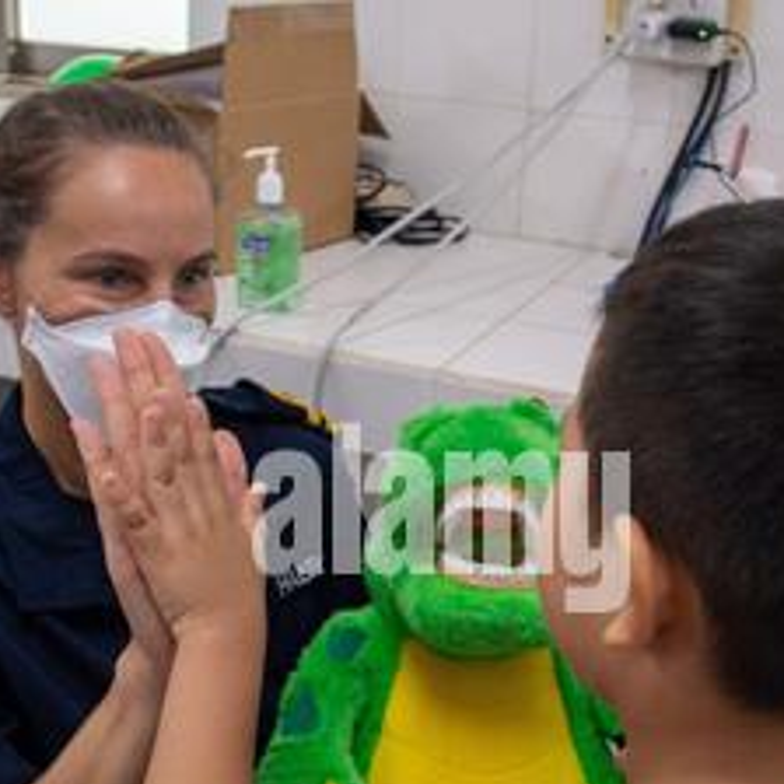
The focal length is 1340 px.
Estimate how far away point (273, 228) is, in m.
1.98
